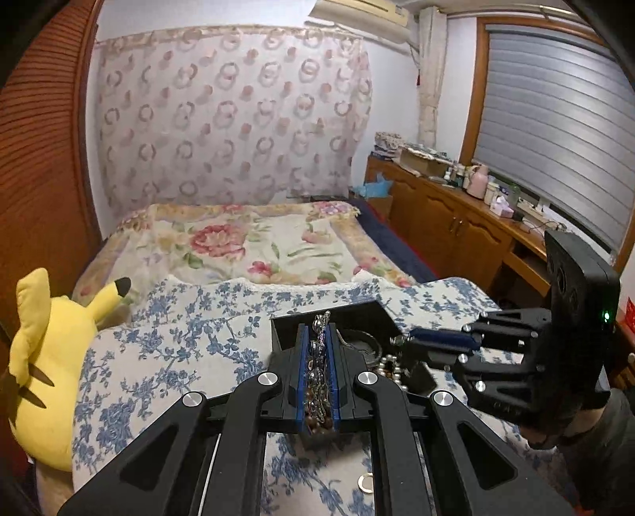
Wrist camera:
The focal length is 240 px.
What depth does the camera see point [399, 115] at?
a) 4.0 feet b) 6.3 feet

b

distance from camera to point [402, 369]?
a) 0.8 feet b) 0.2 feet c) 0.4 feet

a

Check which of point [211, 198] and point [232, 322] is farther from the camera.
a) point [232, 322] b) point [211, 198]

b

